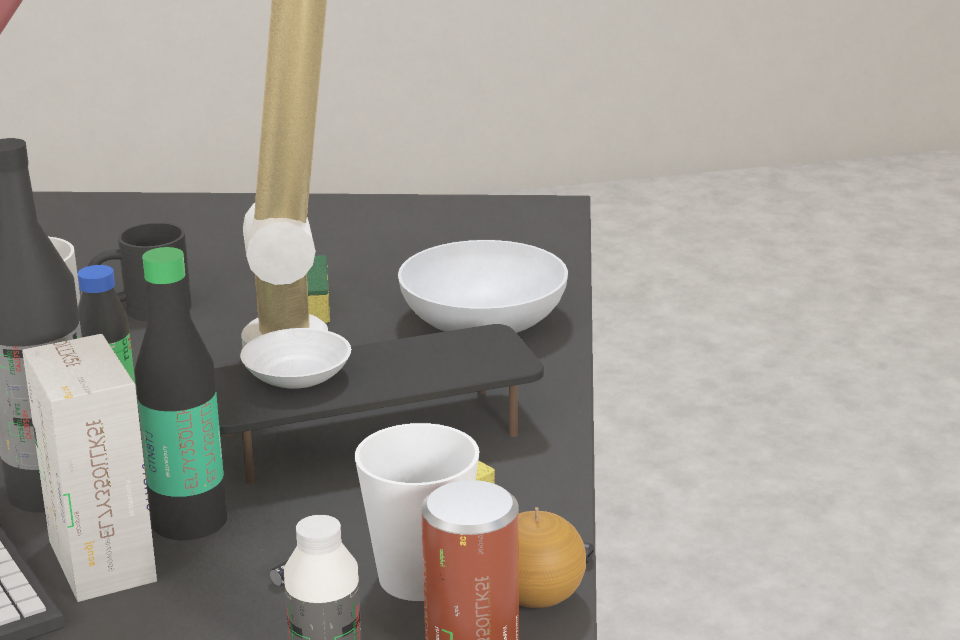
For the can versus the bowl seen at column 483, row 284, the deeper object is the bowl.
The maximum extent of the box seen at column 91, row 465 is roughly 0.6ft.
